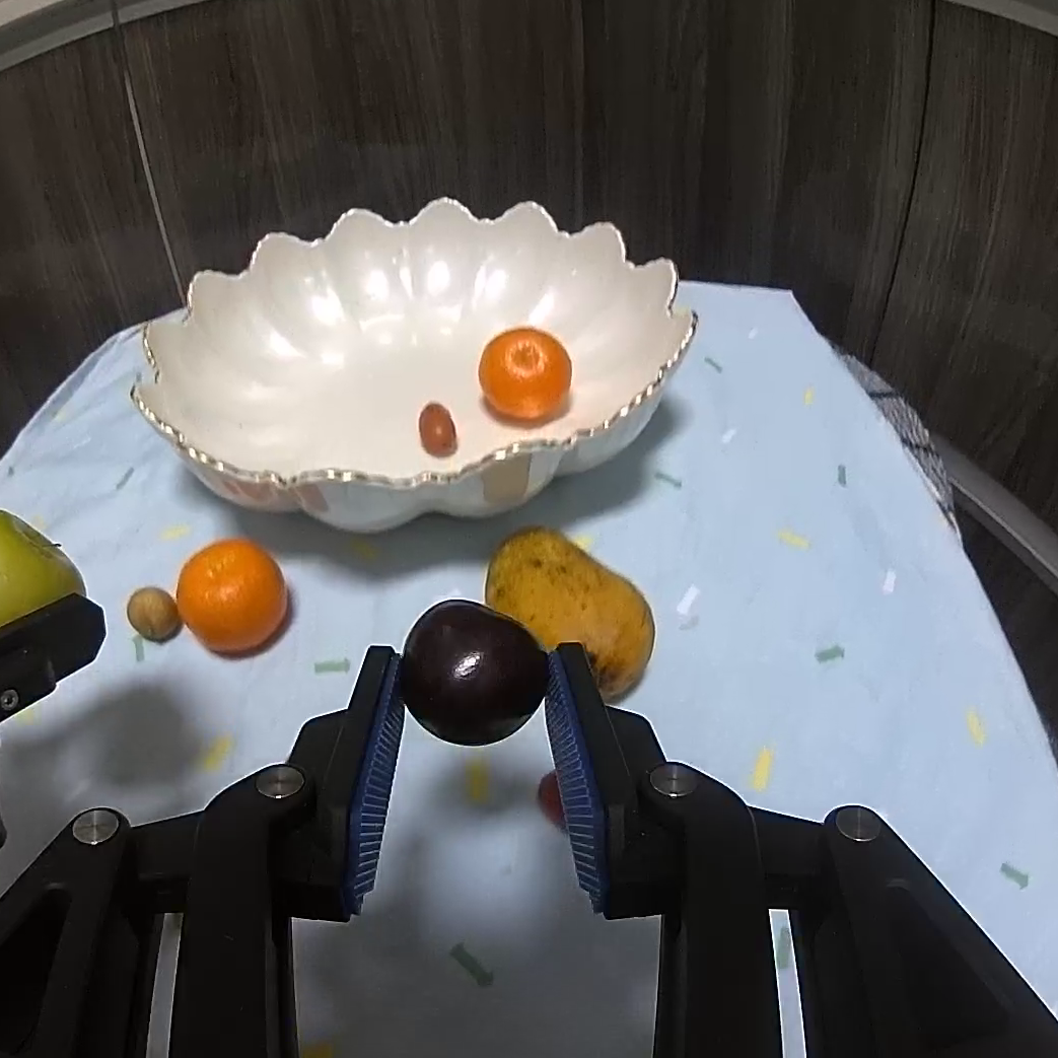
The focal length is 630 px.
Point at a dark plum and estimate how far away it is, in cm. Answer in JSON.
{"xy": [475, 686], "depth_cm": 10.7}
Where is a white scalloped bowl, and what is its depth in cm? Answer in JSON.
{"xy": [282, 368], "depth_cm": 36.3}
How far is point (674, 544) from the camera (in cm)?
25.7
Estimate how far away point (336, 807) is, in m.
0.070
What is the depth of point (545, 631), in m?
0.198
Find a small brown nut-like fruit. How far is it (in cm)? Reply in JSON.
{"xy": [152, 615], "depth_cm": 22.8}
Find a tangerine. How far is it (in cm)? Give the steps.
Location: (525, 373)
Edges: (478, 376), (571, 376)
Size in pixels = 571 − 478 = 93 px
Real size ≈ 4.6 cm
Depth = focal length × real size / size in pixels = 630 × 4.6 / 93 = 31.2 cm
